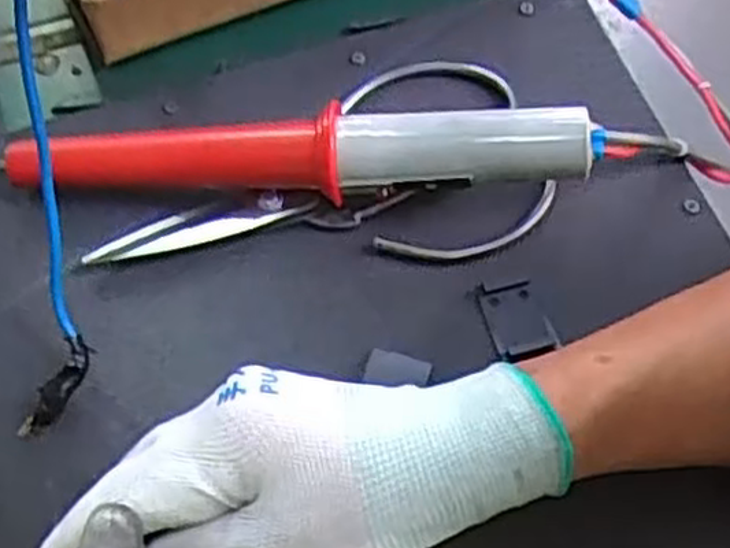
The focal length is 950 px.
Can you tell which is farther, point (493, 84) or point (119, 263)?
point (493, 84)

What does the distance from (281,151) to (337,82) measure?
0.086 meters

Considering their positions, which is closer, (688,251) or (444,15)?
(688,251)

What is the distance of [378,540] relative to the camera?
0.970 ft

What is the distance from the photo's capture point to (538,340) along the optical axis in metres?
0.388

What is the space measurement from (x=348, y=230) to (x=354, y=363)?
6.4 cm

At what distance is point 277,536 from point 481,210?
7.46 inches

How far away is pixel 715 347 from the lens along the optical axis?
32.5cm

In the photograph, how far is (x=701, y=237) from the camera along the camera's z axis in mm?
420

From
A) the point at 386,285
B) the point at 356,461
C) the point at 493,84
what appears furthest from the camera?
the point at 493,84

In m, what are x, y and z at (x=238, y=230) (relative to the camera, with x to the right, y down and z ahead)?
(-0.055, -0.019, 0.412)

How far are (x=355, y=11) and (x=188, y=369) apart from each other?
0.202 metres

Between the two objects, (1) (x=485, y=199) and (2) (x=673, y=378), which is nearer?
(2) (x=673, y=378)

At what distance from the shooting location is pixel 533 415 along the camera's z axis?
0.307 m

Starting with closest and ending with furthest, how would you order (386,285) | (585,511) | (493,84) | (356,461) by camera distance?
(356,461), (585,511), (386,285), (493,84)

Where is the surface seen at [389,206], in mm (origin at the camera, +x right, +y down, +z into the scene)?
(11, -30, 415)

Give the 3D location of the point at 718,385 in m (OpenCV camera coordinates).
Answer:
(0.119, 0.038, 0.321)

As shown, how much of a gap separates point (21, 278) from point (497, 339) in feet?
0.685

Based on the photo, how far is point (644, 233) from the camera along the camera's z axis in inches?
16.53

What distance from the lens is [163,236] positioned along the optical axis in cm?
41.1

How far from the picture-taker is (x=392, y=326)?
1.295ft

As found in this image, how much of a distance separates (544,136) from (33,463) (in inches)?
9.57

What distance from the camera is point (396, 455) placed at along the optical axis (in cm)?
29.3
